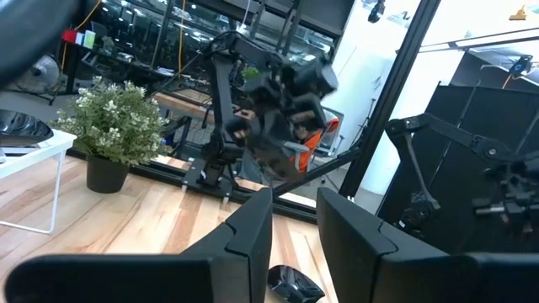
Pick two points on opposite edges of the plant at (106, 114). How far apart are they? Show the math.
True size ≈ 17.3 cm
Edges: (79, 90), (153, 157)
Size in the image = √((153 - 79)² + (157 - 90)²) = 100 px
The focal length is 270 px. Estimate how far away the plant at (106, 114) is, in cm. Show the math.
Depth = focal length · true size / size in the image = 270 · 17.3 / 100 = 46.7 cm
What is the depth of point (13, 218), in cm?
40.6
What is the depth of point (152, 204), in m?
0.56
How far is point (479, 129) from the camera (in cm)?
191.1
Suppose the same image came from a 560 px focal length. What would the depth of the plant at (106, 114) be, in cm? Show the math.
Depth = focal length · true size / size in the image = 560 · 17.3 / 100 = 96.9 cm
